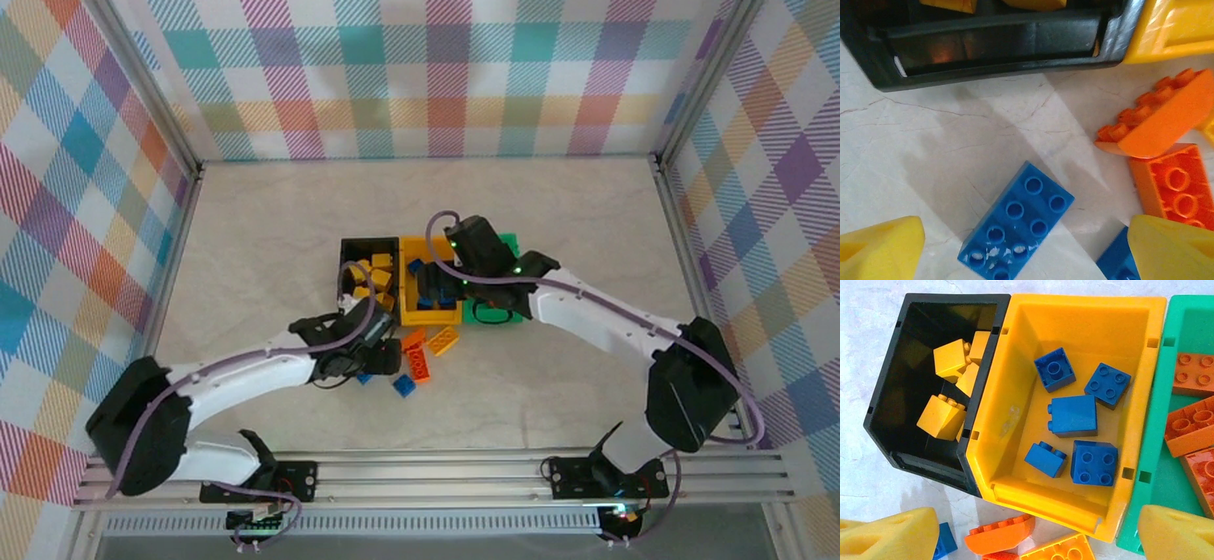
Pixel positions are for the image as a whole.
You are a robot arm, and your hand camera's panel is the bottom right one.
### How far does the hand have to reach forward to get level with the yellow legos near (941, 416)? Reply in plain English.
The approach depth from the fingertips to the yellow legos near (941, 416) is about 16.7 cm.

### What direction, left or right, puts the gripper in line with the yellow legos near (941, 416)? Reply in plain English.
To bring the tool in line with the yellow legos near (941, 416), nudge it left.

